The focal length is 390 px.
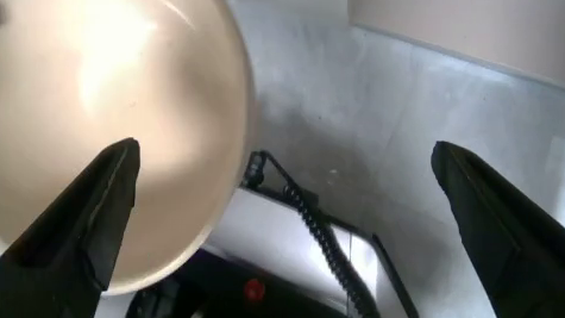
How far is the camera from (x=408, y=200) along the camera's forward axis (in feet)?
2.27

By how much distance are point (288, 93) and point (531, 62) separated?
0.37 meters

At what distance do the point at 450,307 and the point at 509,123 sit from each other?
32.5 cm

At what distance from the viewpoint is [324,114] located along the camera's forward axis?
2.355 feet

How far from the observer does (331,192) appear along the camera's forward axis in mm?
724

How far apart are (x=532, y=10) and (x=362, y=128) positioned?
290 mm

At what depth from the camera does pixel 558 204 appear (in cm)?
62.6

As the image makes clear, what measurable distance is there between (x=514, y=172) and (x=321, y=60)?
0.36 metres

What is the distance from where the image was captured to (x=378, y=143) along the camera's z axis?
698 mm

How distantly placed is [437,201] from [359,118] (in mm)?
193

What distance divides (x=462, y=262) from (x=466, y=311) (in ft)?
0.27

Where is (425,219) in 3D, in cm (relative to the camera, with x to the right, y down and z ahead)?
(24.5, 10.5, 68.8)

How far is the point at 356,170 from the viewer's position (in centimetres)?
71.0

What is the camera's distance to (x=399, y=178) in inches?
27.27

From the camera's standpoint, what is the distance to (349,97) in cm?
70.4

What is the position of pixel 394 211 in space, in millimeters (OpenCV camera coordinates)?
(196, 93, 701)

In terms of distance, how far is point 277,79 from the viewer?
0.74 m

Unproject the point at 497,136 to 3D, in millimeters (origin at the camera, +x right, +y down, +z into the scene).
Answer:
(343, -36, 645)
